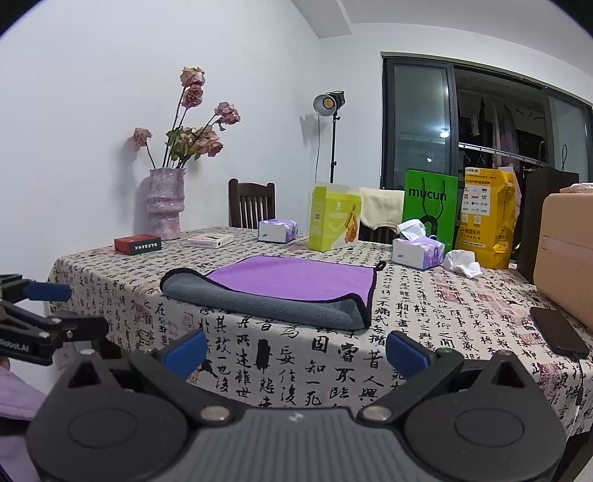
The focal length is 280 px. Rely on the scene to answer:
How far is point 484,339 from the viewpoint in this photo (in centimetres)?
28.9

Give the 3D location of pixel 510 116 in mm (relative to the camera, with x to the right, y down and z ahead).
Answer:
(2695, -1915, 2314)

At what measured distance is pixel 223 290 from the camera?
36.7 centimetres

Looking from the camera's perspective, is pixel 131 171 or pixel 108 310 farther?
pixel 131 171

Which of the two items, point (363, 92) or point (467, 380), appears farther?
point (363, 92)

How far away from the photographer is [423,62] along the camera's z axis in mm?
1814

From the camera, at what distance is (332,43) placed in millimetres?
1988

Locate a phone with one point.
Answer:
(560,336)

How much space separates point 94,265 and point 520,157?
12.437 feet

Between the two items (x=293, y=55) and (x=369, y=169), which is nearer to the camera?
(x=293, y=55)

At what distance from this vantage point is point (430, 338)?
298 millimetres

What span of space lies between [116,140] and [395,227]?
61.55 inches

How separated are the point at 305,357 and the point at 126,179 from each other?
0.847 metres

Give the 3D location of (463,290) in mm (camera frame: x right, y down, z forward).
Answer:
(338, 47, 492)

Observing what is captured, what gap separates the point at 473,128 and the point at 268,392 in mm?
3751

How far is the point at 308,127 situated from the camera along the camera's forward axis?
6.993 feet

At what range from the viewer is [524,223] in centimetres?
68.0

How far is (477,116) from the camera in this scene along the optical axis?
2590 mm
